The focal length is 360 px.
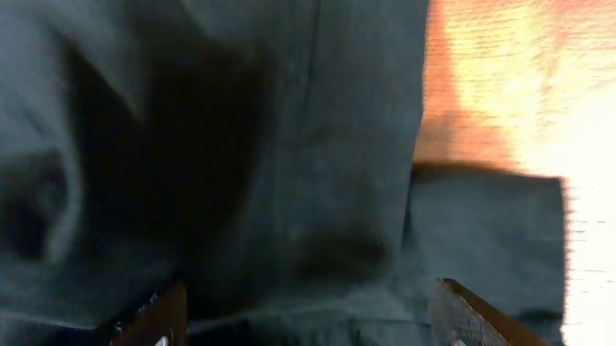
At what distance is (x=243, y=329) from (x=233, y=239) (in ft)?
0.14

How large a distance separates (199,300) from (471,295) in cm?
13.0

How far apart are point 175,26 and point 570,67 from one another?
6.29 inches

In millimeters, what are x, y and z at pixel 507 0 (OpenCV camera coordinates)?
(74, -64, 130)

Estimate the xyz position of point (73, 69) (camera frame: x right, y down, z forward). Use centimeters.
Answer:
(-11.0, -4.8, 16.9)

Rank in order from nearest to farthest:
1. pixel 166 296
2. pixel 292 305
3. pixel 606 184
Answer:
pixel 166 296 < pixel 606 184 < pixel 292 305

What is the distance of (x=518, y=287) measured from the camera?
143 mm

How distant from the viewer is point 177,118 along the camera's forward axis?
0.17 metres

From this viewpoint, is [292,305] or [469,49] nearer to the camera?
[469,49]

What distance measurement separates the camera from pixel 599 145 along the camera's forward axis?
129 millimetres

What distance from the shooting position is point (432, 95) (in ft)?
0.46

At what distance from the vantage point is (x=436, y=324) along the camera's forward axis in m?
0.09

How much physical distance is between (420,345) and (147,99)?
16.3cm

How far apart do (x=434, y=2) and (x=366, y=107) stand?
4.8 cm

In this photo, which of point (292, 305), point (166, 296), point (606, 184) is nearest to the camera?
point (166, 296)

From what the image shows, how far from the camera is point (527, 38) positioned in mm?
130

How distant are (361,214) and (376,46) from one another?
69 millimetres

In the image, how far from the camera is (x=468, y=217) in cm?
14.3

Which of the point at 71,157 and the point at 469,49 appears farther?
the point at 71,157

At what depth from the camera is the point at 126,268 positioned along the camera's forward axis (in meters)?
0.17

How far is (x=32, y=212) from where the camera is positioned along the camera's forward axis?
0.18 meters

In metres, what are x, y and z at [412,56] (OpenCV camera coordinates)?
(0.041, -0.046, 0.140)
